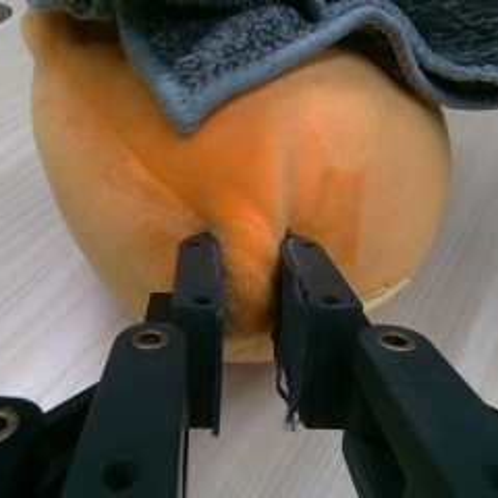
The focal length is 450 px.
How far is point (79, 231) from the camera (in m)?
0.114
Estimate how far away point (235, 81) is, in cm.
10.8
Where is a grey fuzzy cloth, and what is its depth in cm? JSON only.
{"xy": [480, 54], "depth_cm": 12.3}
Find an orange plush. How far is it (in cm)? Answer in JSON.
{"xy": [316, 160], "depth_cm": 9.5}
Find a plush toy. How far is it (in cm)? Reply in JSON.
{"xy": [239, 121], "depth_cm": 11.0}
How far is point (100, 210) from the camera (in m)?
0.101
